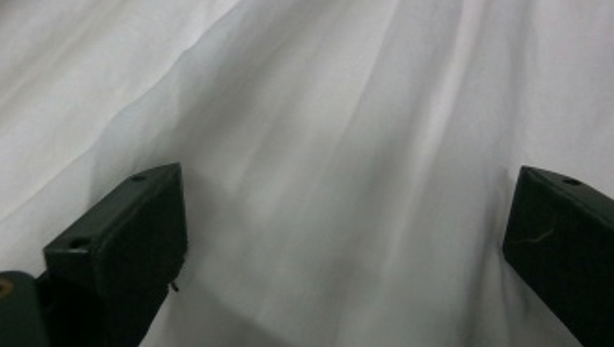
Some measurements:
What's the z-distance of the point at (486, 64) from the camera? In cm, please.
15.3 cm
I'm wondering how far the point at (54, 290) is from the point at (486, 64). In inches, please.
6.0 in
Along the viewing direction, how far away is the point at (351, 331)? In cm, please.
9.5 cm
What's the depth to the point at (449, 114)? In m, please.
0.145 m
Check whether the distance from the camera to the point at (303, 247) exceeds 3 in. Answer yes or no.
Yes
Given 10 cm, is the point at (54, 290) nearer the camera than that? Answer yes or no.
Yes
